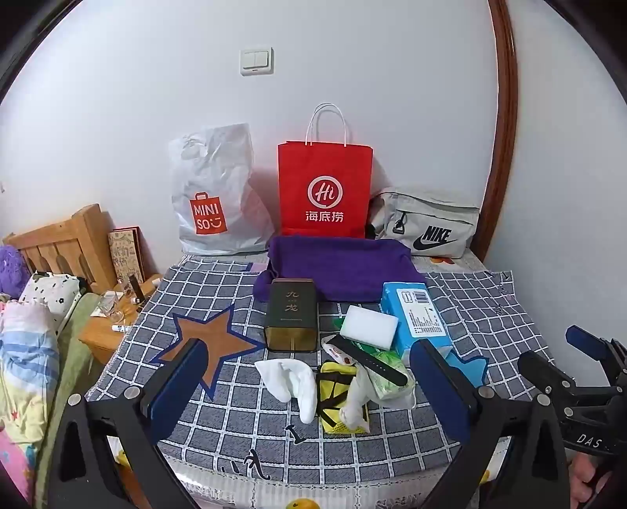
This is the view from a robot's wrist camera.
The distance between the lens and the spot at pixel <276, 312> is 14.5 inches.
Measured from the camera, the spot at pixel <177, 144> is 17.1 inches away.
From where the picture was taken, the spot at pixel <255, 385> is about 12.6 inches away.
The segment joining the spot at pixel <276, 312> and the spot at pixel <255, 385> has a length of 4.7 inches.
Between the spot at pixel <486, 308> and the spot at pixel <148, 222>, the more distant from the lens is the spot at pixel <148, 222>.
The range from the camera to the spot at pixel <249, 443> is 9.7 inches.
The z-distance from the camera to the spot at pixel <495, 284> is 21.1 inches.
